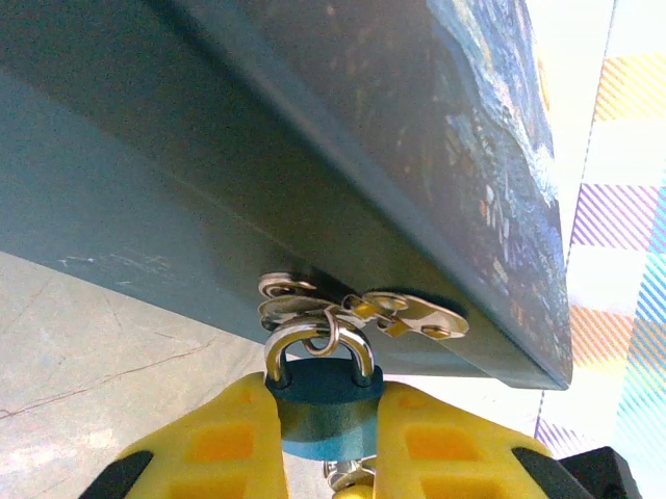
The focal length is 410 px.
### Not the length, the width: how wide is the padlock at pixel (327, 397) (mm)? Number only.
23

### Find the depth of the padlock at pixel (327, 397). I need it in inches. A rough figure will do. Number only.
3

